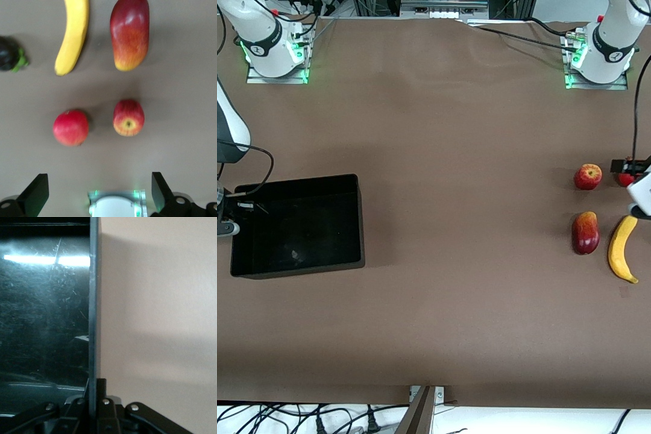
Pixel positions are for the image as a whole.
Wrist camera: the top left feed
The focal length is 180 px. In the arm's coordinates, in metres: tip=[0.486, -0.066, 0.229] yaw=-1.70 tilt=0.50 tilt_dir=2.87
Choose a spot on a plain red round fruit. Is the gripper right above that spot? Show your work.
Plain red round fruit: pixel (71, 128)
Where the gripper would land: (114, 77)
Offset right in the image ≈ -0.091 m
Offset up in the image ≈ -0.092 m
Image right, in the arm's axes = (cos(yaw), sin(yaw)) = (cos(-1.70), sin(-1.70)) = (-0.129, -0.992)
Image up, in the arm's axes = (-sin(yaw), cos(yaw)) = (0.992, -0.129)
Move = offset right × image right + offset up × image up = -0.091 × (-0.129, -0.992) + (-0.092) × (0.992, -0.129) = (-0.080, 0.102) m
Target = tip + move = (0.486, -0.066) + (-0.080, 0.102) = (0.406, 0.036) m
Length of the move = √((-0.080)² + 0.102²) = 0.130 m
Lined up (within 0.02 m)? 0.130 ≥ 0.02, so no
